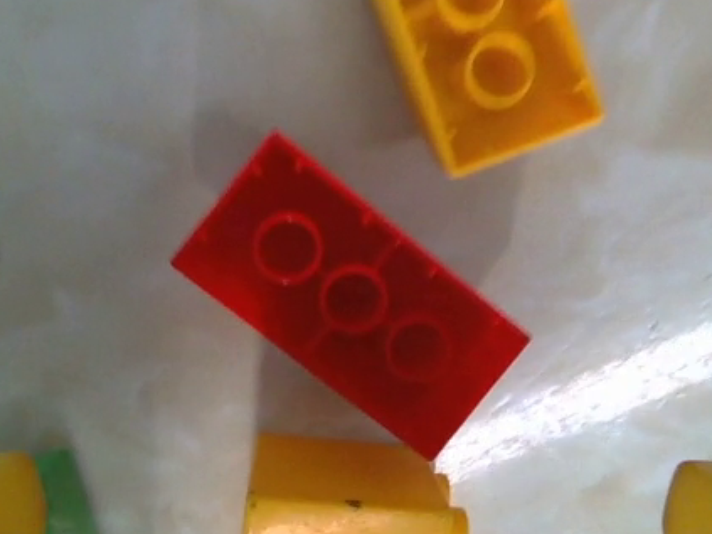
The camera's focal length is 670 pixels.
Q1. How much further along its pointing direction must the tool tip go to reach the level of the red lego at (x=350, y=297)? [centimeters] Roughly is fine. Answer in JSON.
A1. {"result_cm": 4}

